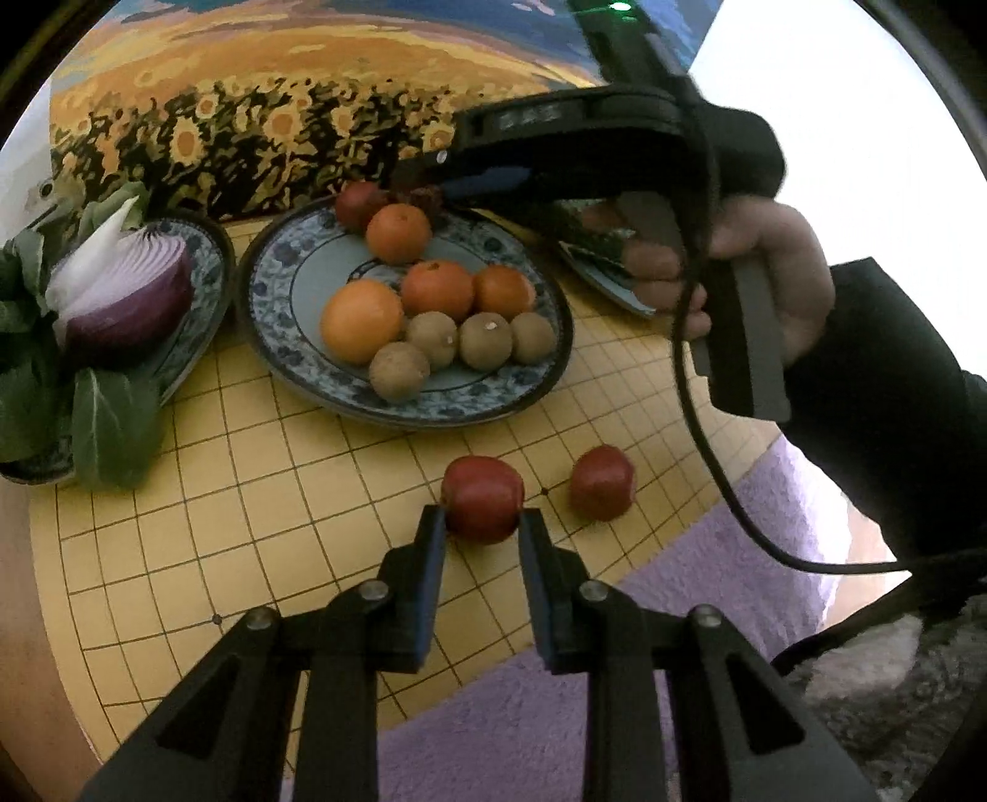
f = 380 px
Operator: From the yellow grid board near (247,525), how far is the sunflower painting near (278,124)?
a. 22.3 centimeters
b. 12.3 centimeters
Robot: a
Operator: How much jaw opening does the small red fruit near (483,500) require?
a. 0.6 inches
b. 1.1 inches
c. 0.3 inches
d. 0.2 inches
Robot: b
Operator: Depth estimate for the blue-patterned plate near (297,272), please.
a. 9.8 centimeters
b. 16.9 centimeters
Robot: b
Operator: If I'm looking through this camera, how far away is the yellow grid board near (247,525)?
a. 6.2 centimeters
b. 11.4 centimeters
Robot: b
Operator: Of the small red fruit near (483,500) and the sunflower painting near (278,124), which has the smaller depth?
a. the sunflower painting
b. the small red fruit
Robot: b
